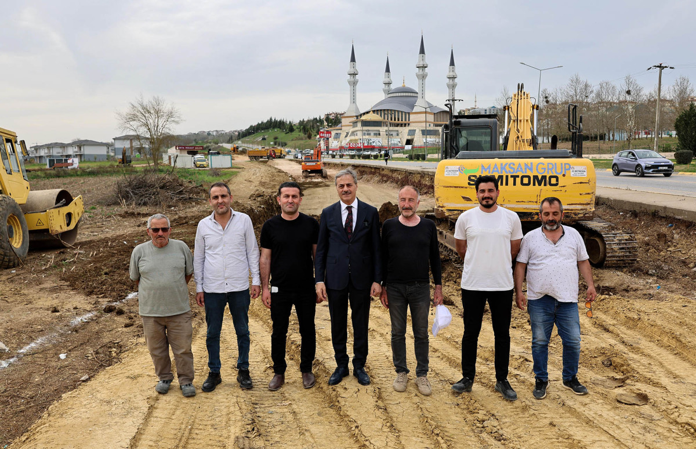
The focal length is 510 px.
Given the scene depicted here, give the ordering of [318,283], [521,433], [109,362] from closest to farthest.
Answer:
1. [521,433]
2. [318,283]
3. [109,362]

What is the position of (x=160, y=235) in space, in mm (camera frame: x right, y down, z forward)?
(-1659, 95, 4539)

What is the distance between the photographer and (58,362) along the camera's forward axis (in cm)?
585

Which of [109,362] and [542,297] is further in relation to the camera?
[109,362]

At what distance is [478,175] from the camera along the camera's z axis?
346 inches

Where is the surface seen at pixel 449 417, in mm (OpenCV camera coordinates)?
(840, 1601, 4262)

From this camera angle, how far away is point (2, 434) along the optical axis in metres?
4.32

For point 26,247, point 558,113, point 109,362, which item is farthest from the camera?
point 558,113

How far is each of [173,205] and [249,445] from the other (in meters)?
18.7

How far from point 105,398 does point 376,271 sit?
2716mm

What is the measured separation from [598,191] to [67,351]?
16156 millimetres

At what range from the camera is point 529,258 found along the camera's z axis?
15.2 feet

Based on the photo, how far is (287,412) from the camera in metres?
4.41

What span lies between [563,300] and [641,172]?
79.8ft

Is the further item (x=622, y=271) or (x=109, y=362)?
(x=622, y=271)

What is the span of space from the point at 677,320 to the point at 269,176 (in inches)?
1275

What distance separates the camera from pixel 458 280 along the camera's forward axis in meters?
9.77

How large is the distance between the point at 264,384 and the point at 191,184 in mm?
22438

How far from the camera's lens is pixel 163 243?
15.1ft

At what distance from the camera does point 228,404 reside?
4.55m

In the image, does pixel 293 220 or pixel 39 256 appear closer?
pixel 293 220

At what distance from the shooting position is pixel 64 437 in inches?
156

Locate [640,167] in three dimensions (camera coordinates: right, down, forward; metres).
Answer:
(14.32, -2.80, 25.11)
